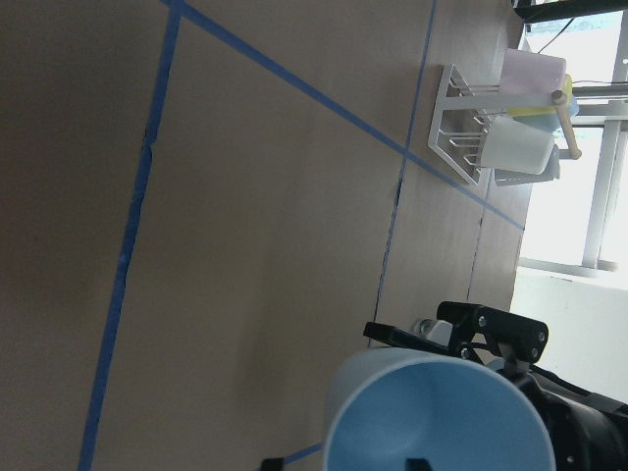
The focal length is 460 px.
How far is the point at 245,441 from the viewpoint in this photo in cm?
45.5

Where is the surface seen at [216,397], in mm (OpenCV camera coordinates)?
(-89, 145, 414)

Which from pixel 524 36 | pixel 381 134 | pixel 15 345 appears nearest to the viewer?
pixel 15 345

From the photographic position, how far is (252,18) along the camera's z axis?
1.264 ft

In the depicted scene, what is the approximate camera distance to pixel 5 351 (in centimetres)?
26.9

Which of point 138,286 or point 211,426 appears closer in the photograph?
point 138,286

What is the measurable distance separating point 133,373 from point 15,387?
0.081m

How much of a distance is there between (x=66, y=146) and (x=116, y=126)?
1.42 inches

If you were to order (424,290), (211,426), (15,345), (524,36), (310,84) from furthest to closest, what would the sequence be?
(524,36), (424,290), (310,84), (211,426), (15,345)

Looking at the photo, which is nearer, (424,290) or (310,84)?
(310,84)

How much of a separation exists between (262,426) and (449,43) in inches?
24.07

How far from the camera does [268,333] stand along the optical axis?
0.460m

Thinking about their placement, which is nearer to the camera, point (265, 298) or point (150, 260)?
point (150, 260)

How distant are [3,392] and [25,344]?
0.030 meters

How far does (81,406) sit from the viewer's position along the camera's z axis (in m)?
0.312

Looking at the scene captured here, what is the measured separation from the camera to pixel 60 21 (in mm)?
267

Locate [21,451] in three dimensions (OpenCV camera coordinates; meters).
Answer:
(-0.184, 0.134, 0.284)

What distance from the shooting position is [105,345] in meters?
0.320

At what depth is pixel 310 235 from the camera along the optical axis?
1.618ft

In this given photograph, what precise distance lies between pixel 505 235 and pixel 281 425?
84.8cm

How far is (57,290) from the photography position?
289 mm

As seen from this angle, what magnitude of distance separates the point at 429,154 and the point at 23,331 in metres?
0.587

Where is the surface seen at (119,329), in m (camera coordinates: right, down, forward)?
(-0.140, 0.065, 0.326)
